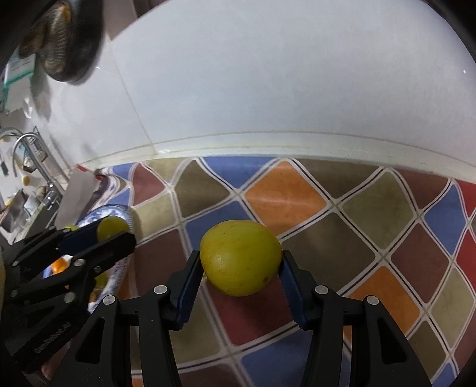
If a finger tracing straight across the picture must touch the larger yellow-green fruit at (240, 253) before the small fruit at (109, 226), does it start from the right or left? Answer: right
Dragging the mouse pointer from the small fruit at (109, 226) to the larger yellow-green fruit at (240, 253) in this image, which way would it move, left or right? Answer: right
